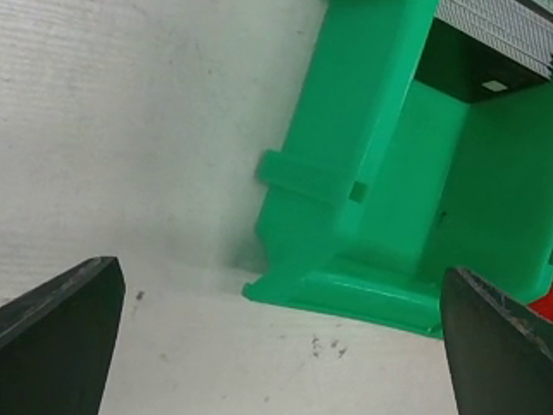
> Does the cards at pixel 510,6 sit on the left-hand side of the gripper in this picture? Reply YES or NO.
NO
> I need the approach-axis distance from the fingertips to the cards at pixel 510,6. Tell me briefly.
17.2 cm in the pointing direction.
